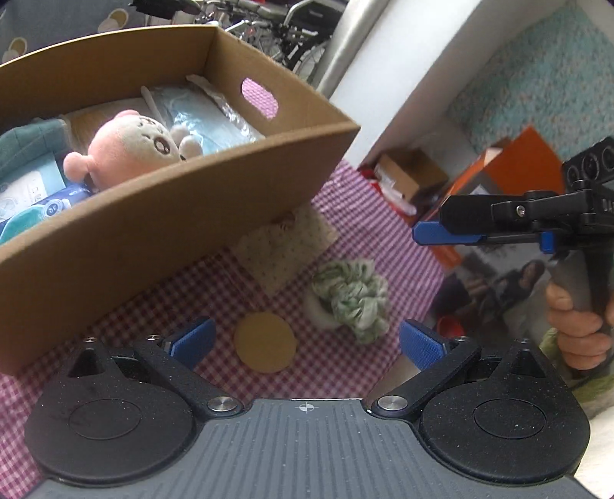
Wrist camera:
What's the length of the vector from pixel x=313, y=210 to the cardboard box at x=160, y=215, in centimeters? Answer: approximately 20.2cm
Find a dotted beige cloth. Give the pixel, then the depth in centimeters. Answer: x=283, y=245, 27.9cm
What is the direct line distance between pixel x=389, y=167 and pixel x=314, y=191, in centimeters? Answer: approximately 85.5cm
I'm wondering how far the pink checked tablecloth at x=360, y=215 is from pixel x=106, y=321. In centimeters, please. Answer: approximately 30.7cm
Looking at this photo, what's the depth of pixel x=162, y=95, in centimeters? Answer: approximately 29.4cm
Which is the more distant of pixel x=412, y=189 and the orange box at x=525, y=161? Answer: pixel x=412, y=189
